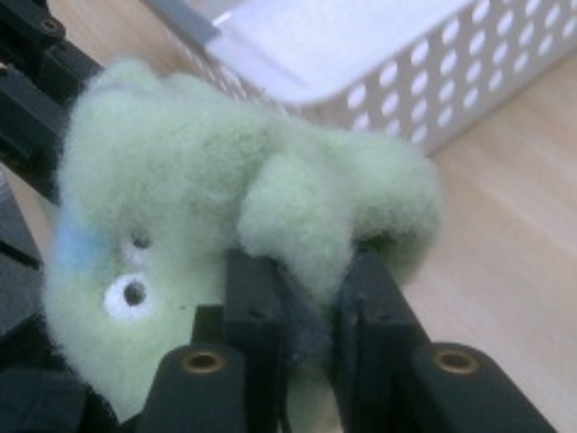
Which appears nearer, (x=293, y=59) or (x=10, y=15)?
(x=10, y=15)

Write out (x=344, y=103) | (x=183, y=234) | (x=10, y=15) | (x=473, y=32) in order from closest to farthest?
(x=183, y=234)
(x=10, y=15)
(x=344, y=103)
(x=473, y=32)

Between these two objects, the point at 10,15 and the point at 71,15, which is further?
the point at 71,15

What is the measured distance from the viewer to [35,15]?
16.1 centimetres

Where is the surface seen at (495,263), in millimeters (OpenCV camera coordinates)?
(84, 20, 223)

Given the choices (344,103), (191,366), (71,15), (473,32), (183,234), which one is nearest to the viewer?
(191,366)

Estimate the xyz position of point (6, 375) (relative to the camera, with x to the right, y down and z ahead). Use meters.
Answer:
(-0.191, 0.108, 0.337)

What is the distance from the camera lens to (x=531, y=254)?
22.2 cm

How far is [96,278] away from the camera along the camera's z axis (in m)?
0.09

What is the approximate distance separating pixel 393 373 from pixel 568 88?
238mm

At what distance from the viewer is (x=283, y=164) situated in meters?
0.09

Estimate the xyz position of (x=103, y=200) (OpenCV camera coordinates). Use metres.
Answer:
(-0.031, -0.003, 0.086)

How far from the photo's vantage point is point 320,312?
8.8 cm

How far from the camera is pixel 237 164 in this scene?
8.6 centimetres

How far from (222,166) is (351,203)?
2.3cm

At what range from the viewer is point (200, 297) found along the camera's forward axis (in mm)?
93

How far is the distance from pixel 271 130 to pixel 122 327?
0.04 m

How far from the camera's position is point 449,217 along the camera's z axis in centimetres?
24.0

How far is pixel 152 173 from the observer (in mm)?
85

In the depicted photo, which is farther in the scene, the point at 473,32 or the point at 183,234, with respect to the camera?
the point at 473,32

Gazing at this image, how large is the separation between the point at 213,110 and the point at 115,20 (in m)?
0.36

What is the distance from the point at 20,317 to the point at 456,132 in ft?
3.35
